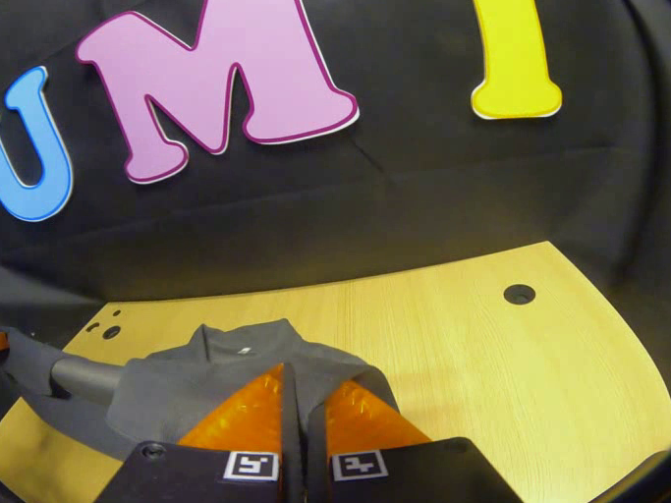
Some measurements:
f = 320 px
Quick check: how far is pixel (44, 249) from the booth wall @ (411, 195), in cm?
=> 77.2 cm.
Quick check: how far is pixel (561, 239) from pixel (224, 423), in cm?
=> 66.4 cm.
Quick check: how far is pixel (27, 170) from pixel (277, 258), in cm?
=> 53.0 cm.
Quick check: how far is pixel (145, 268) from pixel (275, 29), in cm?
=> 53.8 cm.
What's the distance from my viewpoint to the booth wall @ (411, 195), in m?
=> 0.459 m.
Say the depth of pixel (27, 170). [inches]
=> 13.8 in.
